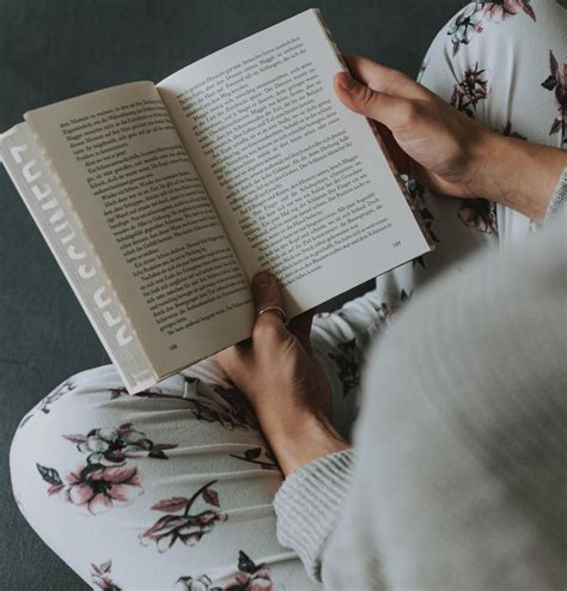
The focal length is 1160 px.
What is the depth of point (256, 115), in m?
0.818
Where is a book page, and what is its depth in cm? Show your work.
Location: (292, 164)
Endpoints: (225, 49), (361, 281)
Size in pixels = √((361 − 225)² + (281 − 49)²) = 269 px
Real size ≈ 19.0 cm
Distance = focal length × real size ÷ size in pixels = 1160 × 19.0 ÷ 269 = 81.9 cm
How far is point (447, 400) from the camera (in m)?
0.467
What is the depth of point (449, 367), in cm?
46.6
